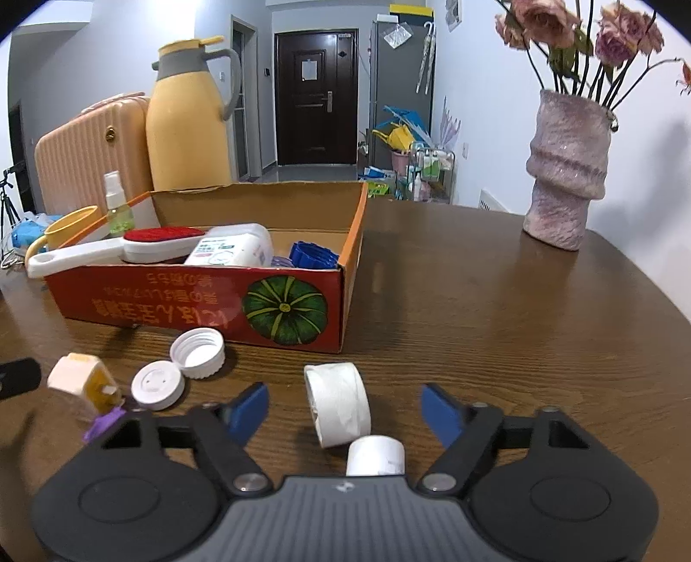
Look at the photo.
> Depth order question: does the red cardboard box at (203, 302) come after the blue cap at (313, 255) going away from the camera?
nope
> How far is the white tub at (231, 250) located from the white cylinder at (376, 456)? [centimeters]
Roughly 17.9 cm.
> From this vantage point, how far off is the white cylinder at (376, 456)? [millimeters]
Somewhere near 138 mm.
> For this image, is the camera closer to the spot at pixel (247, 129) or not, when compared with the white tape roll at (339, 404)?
nope
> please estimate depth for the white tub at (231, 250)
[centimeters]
23.3 cm from the camera.
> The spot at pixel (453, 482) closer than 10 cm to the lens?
yep
